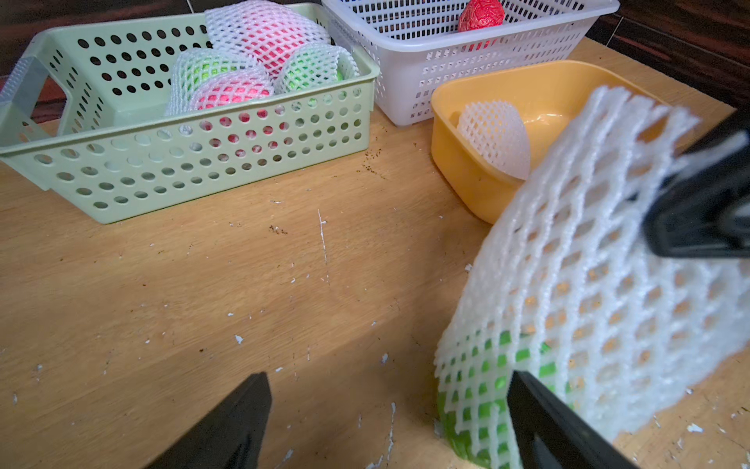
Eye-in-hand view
[request] Does the apple at pixel x=483, y=401 lie left or right of the jaws?
A. left B. right
[reply] B.
[request] In the wrist-mounted camera's picture, how far above or below the tool's aim does the apple at pixel x=483, y=401 appear?
A. down 0.027 m B. up 0.027 m
[reply] A.
[request] Along the gripper's forward direction, how far do the fingertips have left to the apple at pixel x=483, y=401?
[reply] 0.012 m.
